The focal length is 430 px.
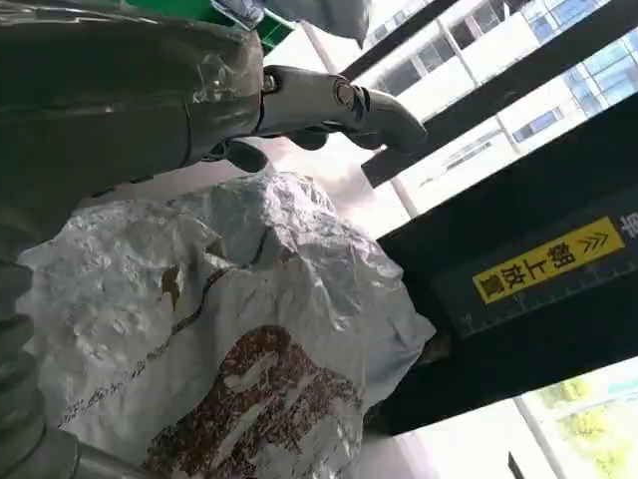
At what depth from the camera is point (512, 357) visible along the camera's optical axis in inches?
11.76

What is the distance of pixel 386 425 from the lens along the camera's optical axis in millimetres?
347

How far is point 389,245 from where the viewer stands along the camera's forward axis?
1.095 feet

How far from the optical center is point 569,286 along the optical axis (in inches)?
10.97

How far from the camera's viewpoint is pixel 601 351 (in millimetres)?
274

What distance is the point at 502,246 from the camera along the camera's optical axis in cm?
29.5

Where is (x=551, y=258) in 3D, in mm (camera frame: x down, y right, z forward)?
(13, 156, 282)

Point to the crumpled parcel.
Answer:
(219,298)

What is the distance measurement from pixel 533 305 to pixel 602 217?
0.236 ft

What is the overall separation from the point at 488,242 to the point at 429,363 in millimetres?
103

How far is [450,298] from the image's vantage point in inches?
12.41

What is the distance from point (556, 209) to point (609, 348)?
0.316ft

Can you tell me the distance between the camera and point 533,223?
285 millimetres

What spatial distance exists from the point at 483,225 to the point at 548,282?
0.057 m

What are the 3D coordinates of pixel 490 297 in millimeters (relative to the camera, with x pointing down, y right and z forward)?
(42, 123, 302)
